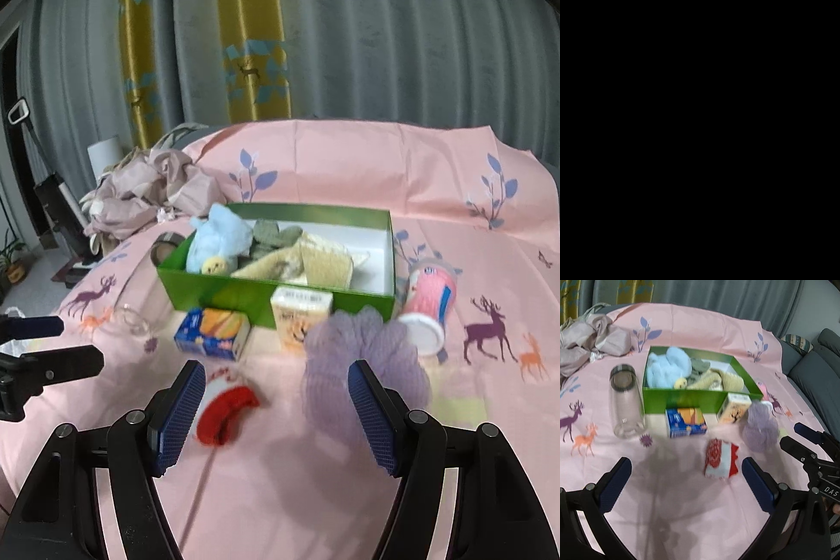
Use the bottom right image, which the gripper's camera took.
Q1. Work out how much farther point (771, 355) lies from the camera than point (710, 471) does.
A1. 45.1 centimetres

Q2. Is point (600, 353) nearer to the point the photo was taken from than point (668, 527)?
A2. no

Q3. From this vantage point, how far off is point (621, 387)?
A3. 26.8 centimetres

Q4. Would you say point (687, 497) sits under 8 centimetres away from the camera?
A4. no

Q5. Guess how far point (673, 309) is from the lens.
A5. 40.7 centimetres

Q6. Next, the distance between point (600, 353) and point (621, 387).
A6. 24.0 centimetres

